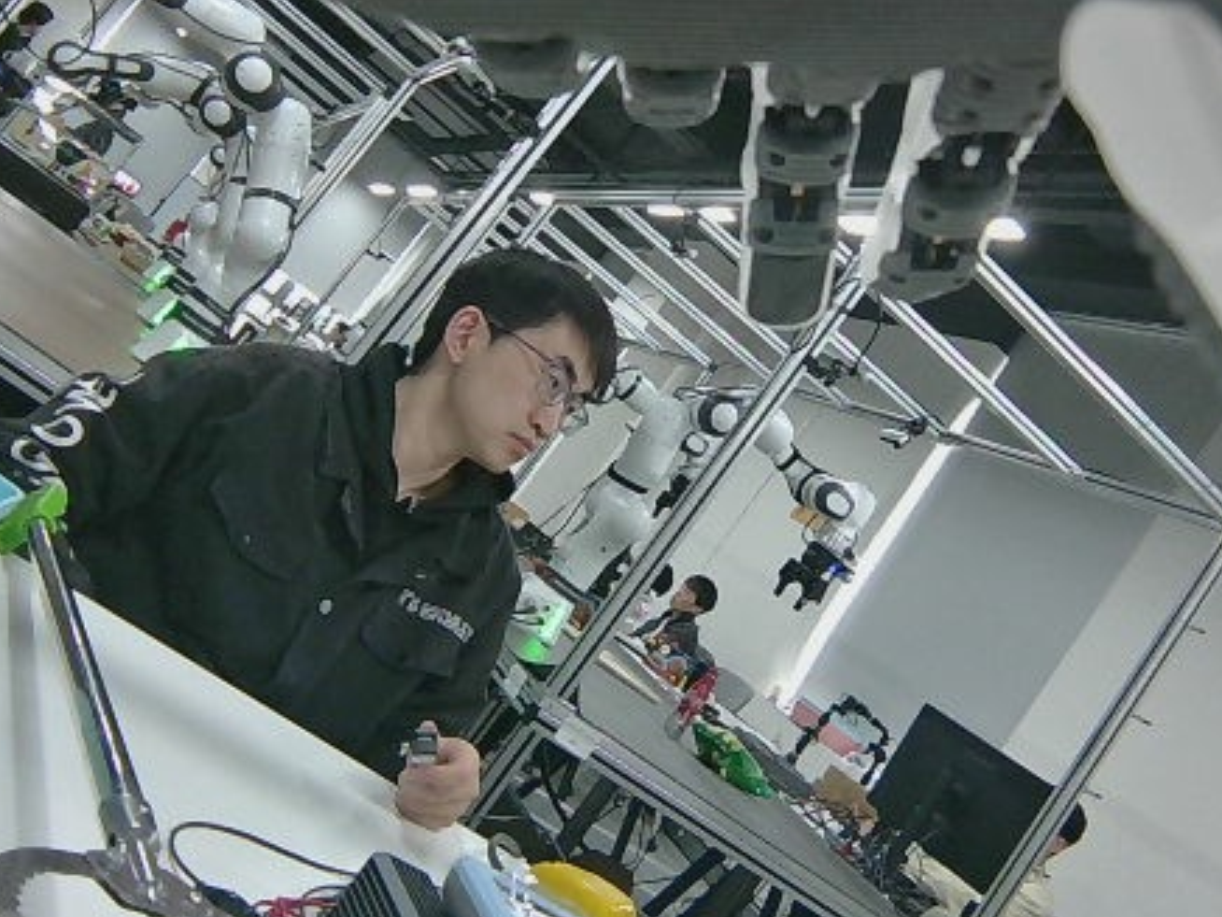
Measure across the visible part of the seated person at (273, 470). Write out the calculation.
Actual size ≈ 49.5 cm
Edge pixels: (57, 399), (515, 551)
Size in pixels = √((515 - 57)² + (551 - 399)²) = 483 px
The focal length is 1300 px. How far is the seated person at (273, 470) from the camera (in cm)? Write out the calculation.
Depth = focal length · actual size / size in pixels = 1300 · 49.5 / 483 = 133.2 cm
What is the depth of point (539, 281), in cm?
131.3
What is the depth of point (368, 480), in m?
1.320
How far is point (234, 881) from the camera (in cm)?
77.9
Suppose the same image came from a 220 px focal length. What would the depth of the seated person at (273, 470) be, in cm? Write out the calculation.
Depth = focal length · actual size / size in pixels = 220 · 49.5 / 483 = 22.5 cm
